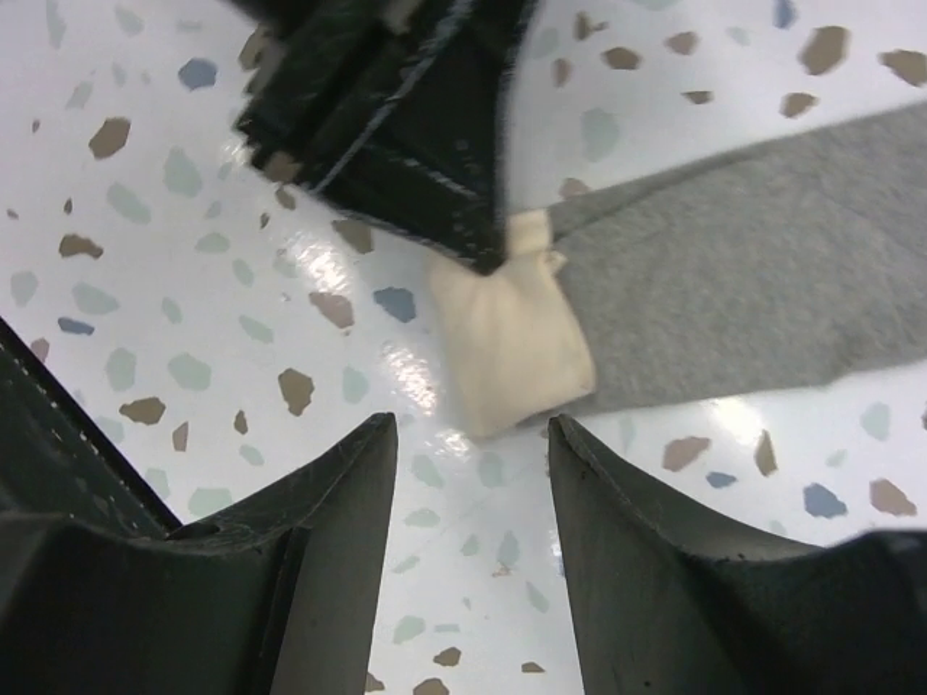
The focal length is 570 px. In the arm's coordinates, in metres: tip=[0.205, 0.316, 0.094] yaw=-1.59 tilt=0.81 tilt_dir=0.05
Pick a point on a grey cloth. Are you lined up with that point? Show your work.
Grey cloth: pixel (761, 268)
Spot straight below the gripper: (483, 390)
Offset right in the picture ≈ 0.107 m
Offset up in the picture ≈ 0.047 m
Picture right, in the arm's axes = (cos(yaw), sin(yaw)) = (cos(-1.59), sin(-1.59)) = (-0.019, -1.000)
Picture up, in the arm's axes = (-sin(yaw), cos(yaw)) = (1.000, -0.019)
Move = offset right × picture right + offset up × picture up = 0.107 × (-0.019, -1.000) + 0.047 × (1.000, -0.019) = (0.045, -0.108) m
Target = tip + move = (0.205, 0.316) + (0.045, -0.108) = (0.250, 0.208) m
Distance to move = √(0.045² + (-0.108)²) = 0.117 m
Lined up (within 0.02 m)? 0.117 ≥ 0.02, so no
